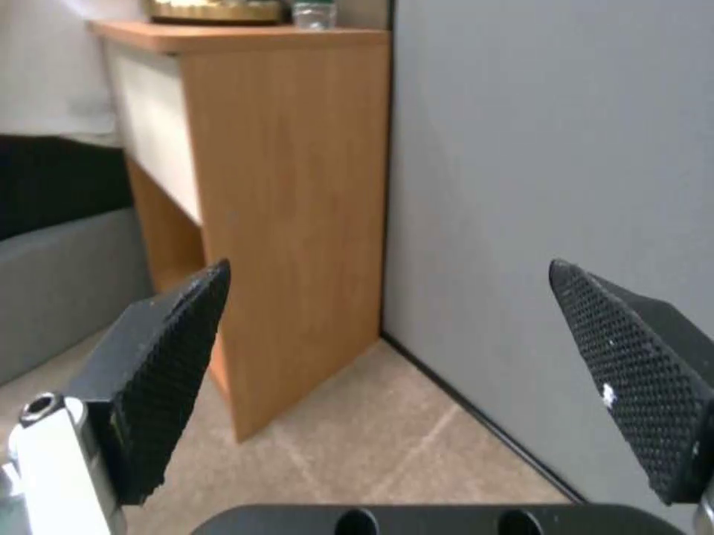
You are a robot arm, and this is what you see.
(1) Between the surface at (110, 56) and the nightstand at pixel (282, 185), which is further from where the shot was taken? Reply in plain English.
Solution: Of the nightstand at pixel (282, 185) and the surface at (110, 56), the one sitting further away is the surface at (110, 56).
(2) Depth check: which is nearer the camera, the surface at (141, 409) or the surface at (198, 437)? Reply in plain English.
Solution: Of the surface at (141, 409) and the surface at (198, 437), nearest the camera position is the surface at (141, 409).
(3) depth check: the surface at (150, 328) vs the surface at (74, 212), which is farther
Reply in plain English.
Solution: Looking at the surface at (150, 328) and the surface at (74, 212), the one further back is the surface at (74, 212).
